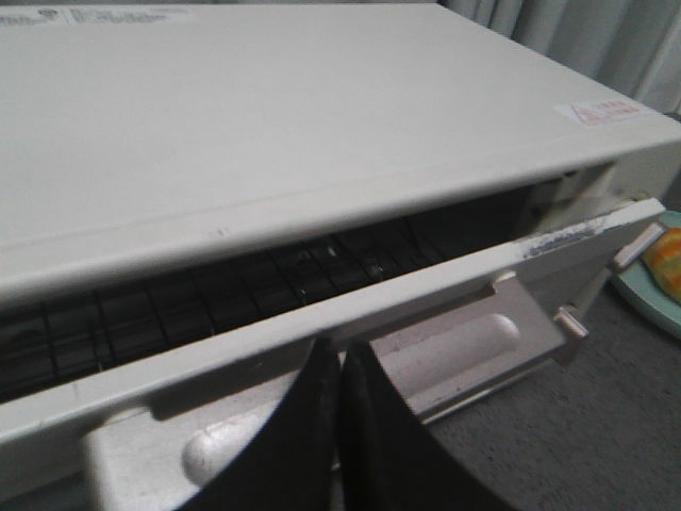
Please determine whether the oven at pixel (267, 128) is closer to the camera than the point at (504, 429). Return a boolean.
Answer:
true
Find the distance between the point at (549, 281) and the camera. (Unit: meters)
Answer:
approximately 0.240 meters
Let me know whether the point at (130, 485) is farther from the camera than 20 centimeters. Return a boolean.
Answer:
false
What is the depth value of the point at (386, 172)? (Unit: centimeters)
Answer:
approximately 20.9 centimeters
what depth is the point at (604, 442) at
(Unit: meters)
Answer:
approximately 0.315 meters
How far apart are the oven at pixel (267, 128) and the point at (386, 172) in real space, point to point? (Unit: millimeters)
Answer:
approximately 56 millimeters
